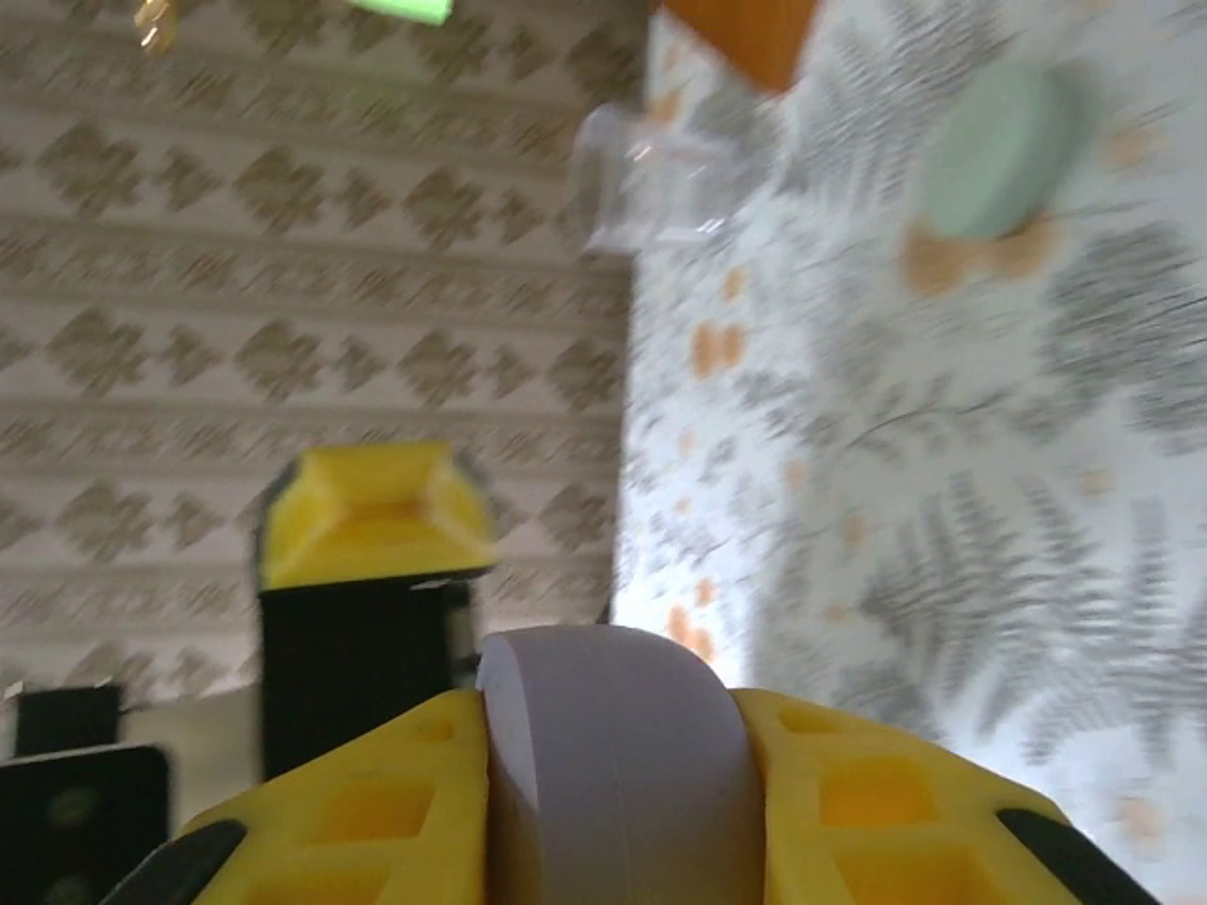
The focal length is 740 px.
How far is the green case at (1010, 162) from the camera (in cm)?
25.0
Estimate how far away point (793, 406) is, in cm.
39.8
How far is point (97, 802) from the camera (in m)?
0.166
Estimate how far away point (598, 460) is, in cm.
73.6
